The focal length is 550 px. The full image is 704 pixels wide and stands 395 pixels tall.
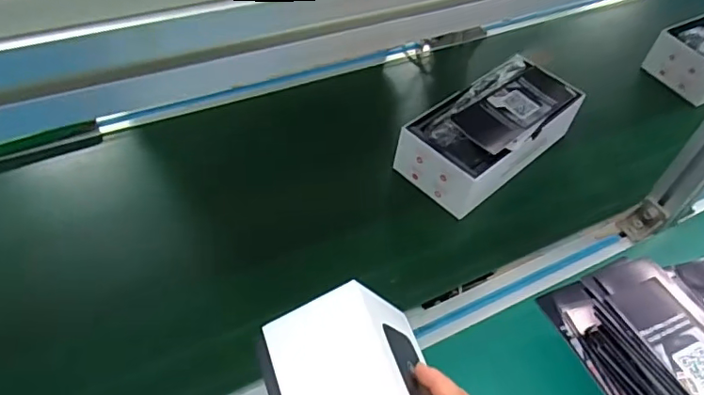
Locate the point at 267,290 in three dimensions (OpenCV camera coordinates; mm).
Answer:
(-90, 99, 581)

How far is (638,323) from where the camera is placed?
0.517m

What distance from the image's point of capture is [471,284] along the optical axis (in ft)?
2.098

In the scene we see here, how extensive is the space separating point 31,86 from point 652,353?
514 millimetres

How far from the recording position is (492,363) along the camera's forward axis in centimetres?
57.2

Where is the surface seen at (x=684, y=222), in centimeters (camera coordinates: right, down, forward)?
(43.6, 3.3, 71.5)

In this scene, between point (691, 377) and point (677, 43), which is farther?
point (677, 43)

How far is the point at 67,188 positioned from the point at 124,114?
0.126 metres

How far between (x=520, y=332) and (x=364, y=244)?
195 mm

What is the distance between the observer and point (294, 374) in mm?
355

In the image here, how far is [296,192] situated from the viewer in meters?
0.697

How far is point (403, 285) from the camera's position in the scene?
2.016 feet

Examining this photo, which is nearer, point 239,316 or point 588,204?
point 239,316

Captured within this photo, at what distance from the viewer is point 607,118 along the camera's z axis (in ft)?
2.947

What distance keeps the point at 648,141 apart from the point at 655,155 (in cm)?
4.7

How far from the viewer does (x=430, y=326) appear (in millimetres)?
581

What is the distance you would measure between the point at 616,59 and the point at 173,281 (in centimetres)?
81.9

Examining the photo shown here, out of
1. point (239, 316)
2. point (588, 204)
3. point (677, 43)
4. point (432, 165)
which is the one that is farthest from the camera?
point (677, 43)

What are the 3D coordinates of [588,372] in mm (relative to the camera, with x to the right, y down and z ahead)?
(246, 182, 567)

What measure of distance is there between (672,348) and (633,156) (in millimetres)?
391

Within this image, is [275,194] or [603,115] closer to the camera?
[275,194]

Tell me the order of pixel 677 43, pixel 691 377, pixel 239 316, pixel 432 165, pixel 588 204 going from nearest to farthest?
pixel 691 377 → pixel 239 316 → pixel 432 165 → pixel 588 204 → pixel 677 43

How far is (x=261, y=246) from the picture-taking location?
24.40 inches
